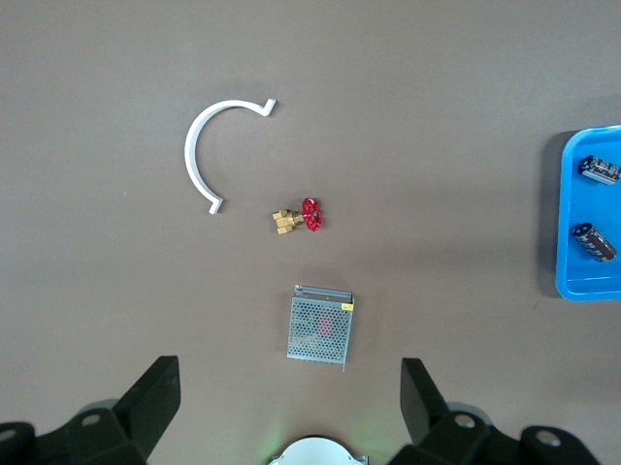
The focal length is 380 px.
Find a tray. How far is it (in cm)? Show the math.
Position in the image: (589, 201)
Edges: (588, 128), (588, 300)
Size in pixels = 300 - 128 = 172 px
Real size ≈ 26.4 cm
Depth = focal length · real size / size in pixels = 380 · 26.4 / 172 = 58.3 cm
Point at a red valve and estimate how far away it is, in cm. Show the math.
Position in the image: (311, 212)
Edges: (311, 198), (311, 231)
Size in pixels = 231 - 198 = 33 px
Real size ≈ 5.0 cm
Depth = focal length · real size / size in pixels = 380 · 5.0 / 33 = 57.6 cm
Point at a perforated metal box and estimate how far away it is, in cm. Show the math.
Position in the image: (322, 312)
Edges: (314, 360), (325, 289)
Size in pixels = √((325 - 314)² + (360 - 289)²) = 72 px
Real size ≈ 12.2 cm
Depth = focal length · real size / size in pixels = 380 · 12.2 / 72 = 64.4 cm
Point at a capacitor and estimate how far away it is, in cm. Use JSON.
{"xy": [596, 244], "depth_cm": 56.5}
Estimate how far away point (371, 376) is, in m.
0.669
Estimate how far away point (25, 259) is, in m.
0.656
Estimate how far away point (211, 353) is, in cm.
67.8
